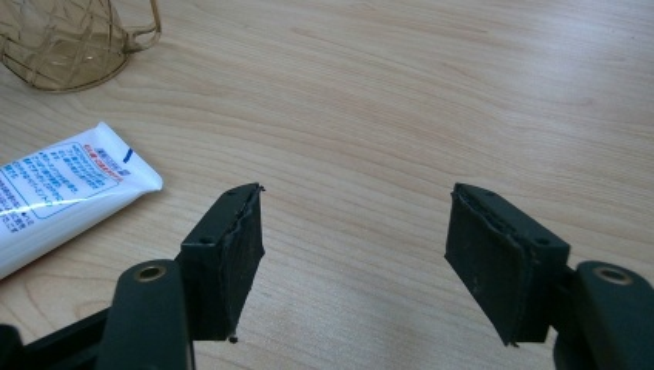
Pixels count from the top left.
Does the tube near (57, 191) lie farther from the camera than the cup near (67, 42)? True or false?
false
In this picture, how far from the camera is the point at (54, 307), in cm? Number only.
13.2
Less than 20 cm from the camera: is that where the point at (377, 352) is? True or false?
true
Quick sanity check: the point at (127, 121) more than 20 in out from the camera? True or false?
false
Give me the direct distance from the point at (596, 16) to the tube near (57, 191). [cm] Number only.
39.7
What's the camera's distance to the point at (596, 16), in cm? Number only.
28.2
